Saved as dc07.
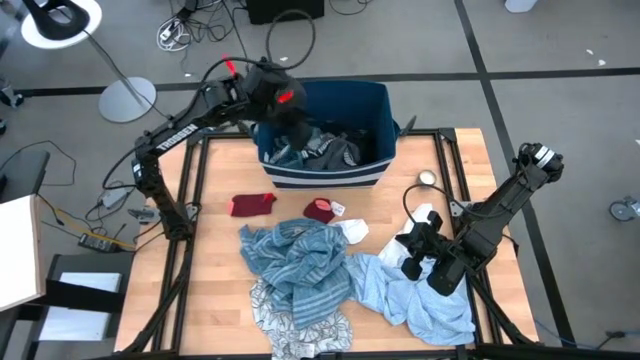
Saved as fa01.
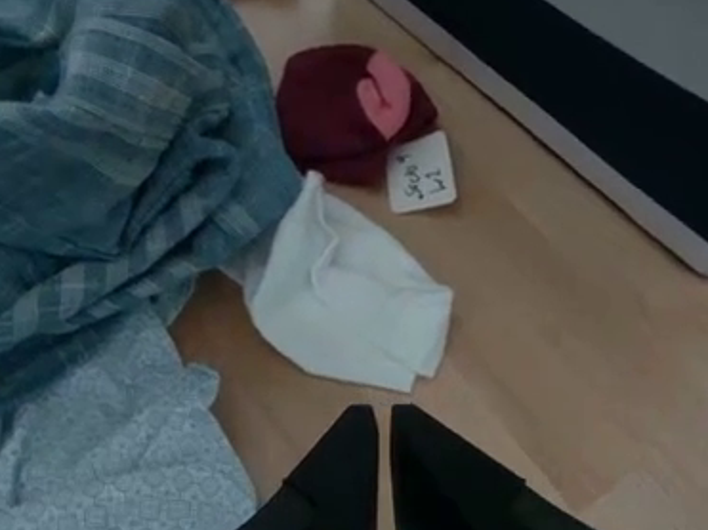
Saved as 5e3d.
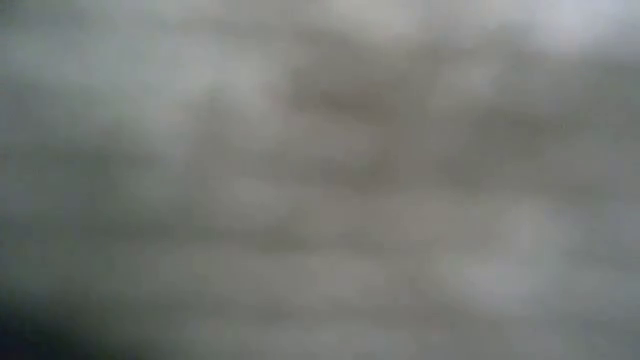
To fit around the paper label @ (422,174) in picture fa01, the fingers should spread 3.6cm.
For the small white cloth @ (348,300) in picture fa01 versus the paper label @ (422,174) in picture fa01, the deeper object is the paper label.
